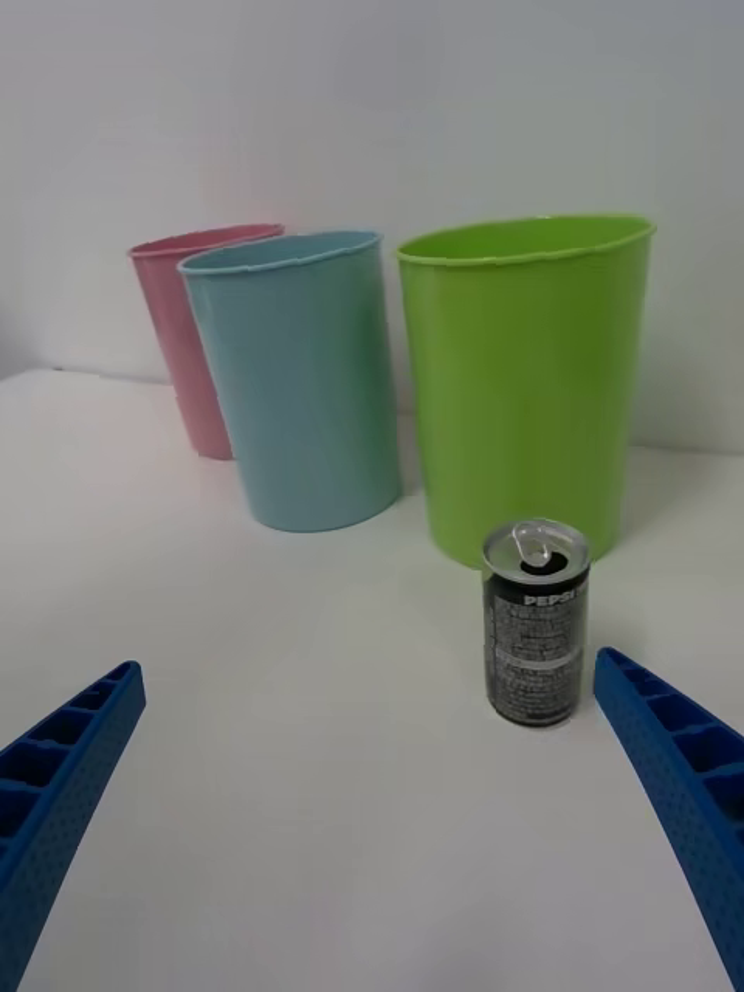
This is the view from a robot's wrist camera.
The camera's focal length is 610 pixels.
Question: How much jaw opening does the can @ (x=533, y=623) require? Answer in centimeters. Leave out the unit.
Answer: 5.0

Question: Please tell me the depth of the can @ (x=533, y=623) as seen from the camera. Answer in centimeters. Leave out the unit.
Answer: 28.8

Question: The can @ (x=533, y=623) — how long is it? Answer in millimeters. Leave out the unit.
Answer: 112

